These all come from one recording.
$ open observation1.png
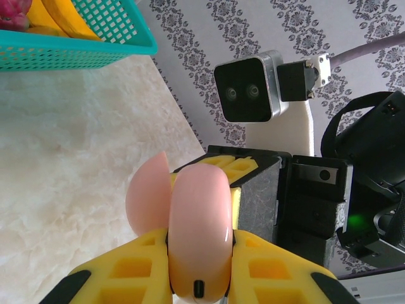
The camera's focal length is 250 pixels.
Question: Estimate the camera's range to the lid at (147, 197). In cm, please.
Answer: Approx. 10.1 centimeters

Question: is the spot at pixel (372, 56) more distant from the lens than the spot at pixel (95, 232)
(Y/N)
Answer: Y

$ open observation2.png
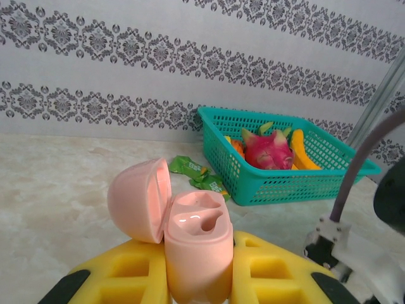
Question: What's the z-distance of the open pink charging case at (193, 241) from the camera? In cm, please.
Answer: Approx. 6.4 centimeters

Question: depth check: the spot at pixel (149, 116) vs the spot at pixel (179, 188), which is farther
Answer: The spot at pixel (149, 116)

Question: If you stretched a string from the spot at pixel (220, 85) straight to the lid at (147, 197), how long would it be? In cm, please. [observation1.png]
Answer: Approx. 10.4 centimeters

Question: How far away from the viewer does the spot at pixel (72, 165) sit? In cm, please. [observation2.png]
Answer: Approx. 45.3 centimeters

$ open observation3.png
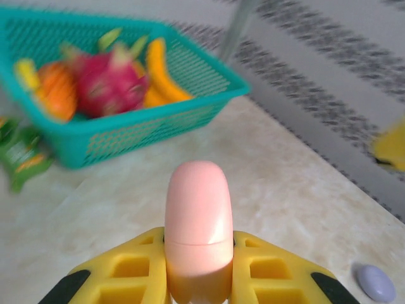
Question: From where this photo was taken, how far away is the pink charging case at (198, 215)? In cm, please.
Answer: Approx. 6.7 centimeters

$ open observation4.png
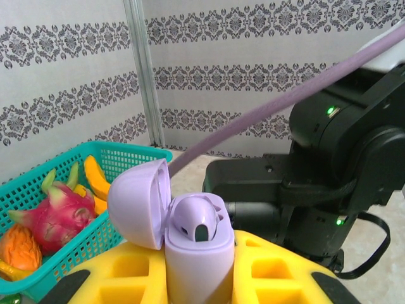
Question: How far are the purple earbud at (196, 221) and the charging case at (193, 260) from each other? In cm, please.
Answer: Approx. 1.0 centimeters

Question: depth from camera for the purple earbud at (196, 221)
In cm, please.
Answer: Approx. 6.7 centimeters

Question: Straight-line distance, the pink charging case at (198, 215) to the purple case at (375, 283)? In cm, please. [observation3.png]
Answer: Approx. 40.3 centimeters

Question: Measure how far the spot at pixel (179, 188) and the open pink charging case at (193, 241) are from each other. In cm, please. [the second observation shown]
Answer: Approx. 41.6 centimeters

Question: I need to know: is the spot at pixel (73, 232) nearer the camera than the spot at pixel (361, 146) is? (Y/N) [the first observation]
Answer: N

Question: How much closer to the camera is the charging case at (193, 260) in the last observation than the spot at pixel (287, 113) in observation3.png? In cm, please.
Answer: 63.2 centimeters

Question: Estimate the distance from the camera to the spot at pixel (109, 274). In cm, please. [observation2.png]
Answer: Approx. 6.3 centimeters

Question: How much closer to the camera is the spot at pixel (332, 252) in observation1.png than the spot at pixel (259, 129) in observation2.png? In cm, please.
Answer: 50.0 centimeters

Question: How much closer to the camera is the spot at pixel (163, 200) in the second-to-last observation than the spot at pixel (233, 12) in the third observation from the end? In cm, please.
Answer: 17.4 centimeters

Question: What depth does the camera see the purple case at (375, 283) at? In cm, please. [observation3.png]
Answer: Approx. 34.2 centimeters

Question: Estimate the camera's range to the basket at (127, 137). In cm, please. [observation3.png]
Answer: Approx. 31.8 centimeters

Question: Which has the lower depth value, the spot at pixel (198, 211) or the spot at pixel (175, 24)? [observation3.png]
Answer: The spot at pixel (198, 211)

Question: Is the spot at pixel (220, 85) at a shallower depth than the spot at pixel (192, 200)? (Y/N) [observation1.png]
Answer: N

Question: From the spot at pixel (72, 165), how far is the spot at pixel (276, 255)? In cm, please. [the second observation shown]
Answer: Approx. 45.9 centimeters

